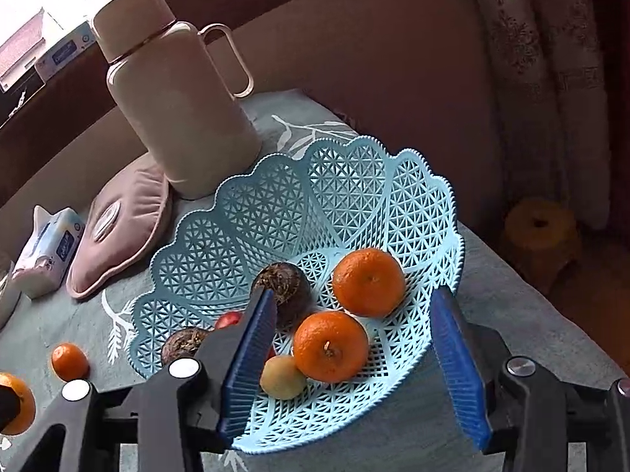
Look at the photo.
Question: Based on the image, is the small orange seen at (330, 342) less than 0.08 meters across? Write 1 for yes and 0 for no.
Answer: 1

Question: Does the pale blue lattice basket seen at (338, 200) have to move farther from or closer to the camera to get to the small orange seen at (330, 342)?
Answer: Closer.

Question: With respect to the picture, does the pale blue lattice basket seen at (338, 200) head down or up to reach the dark brown round fruit seen at (289, 284)?
Answer: Down.

